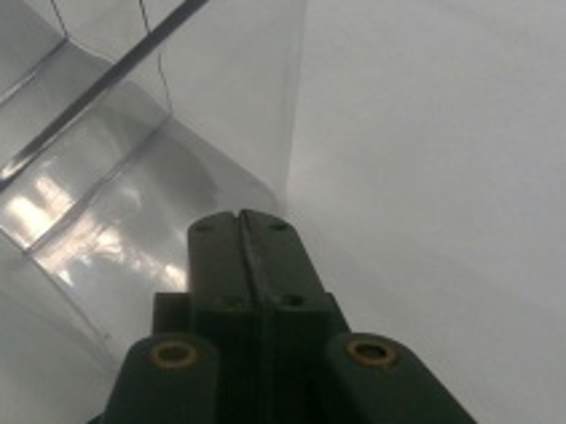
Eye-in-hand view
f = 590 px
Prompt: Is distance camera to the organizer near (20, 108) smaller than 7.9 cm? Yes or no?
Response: No

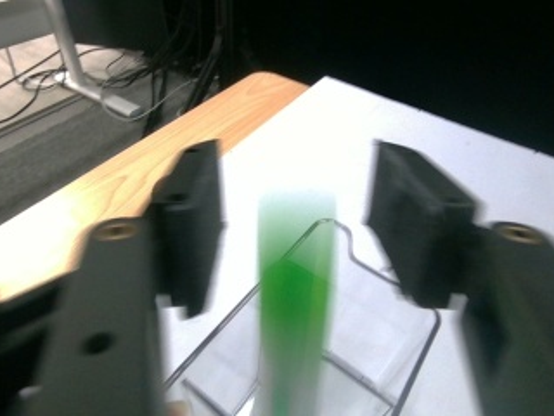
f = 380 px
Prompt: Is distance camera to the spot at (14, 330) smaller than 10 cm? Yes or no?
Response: Yes

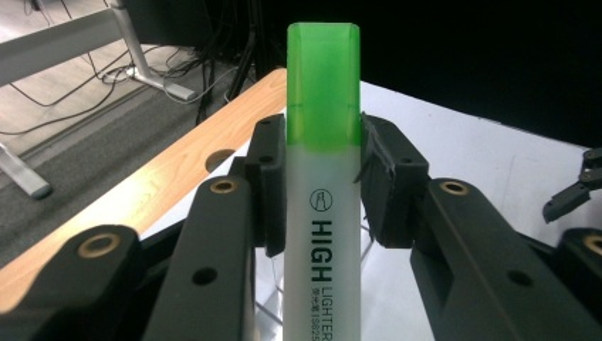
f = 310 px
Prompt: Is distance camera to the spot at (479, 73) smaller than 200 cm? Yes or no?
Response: Yes

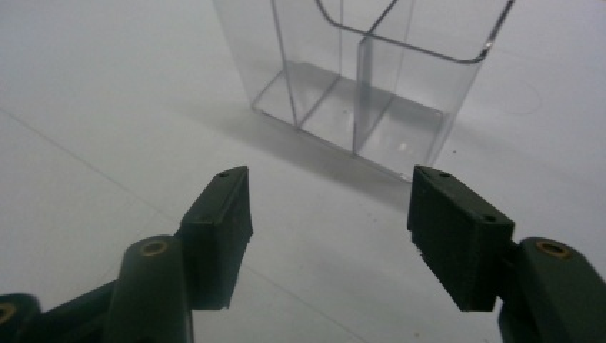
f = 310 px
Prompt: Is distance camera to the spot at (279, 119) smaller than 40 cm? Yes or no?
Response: Yes

